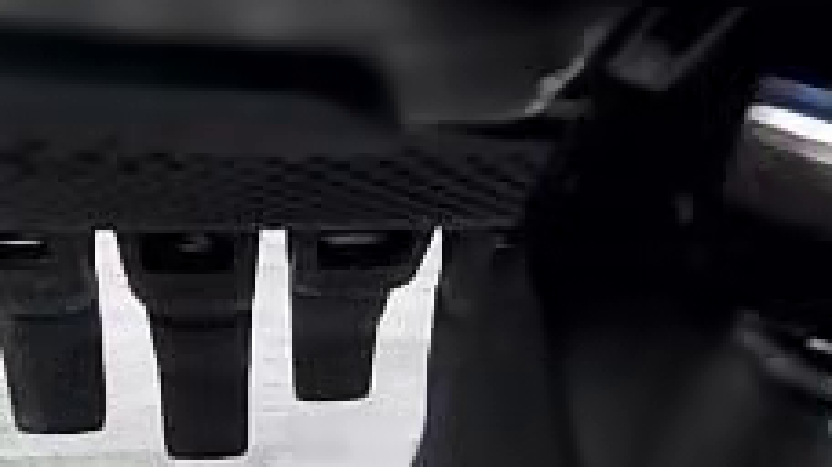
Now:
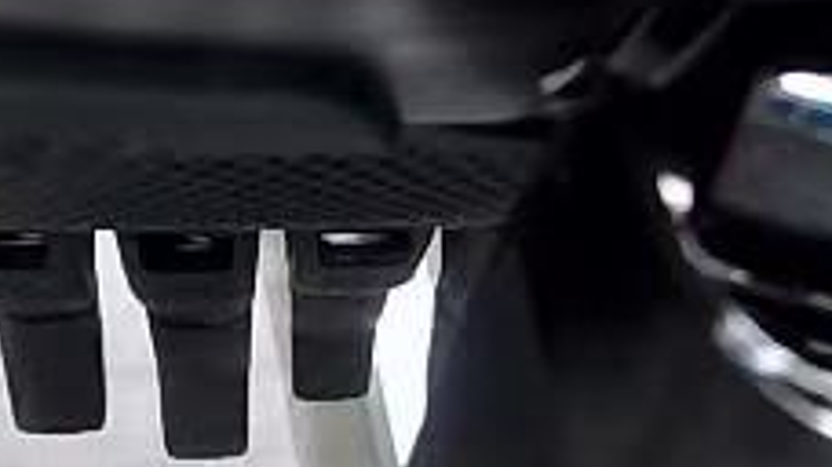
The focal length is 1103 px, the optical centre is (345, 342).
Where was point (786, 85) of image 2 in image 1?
moved
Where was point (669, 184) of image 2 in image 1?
moved
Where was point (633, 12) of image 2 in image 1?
on the gripper
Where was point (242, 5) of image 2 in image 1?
on the gripper
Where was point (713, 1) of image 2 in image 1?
on the gripper
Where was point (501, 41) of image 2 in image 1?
on the gripper
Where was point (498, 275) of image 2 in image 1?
on the gripper
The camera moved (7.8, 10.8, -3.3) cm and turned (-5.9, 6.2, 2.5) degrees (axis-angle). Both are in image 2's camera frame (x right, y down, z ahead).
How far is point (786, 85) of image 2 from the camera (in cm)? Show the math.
In image 1: it moved, so can't triangulate
Depth ≈ 6.5 cm
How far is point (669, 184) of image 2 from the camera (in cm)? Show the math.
In image 1: it moved, so can't triangulate
Depth ≈ 7.0 cm
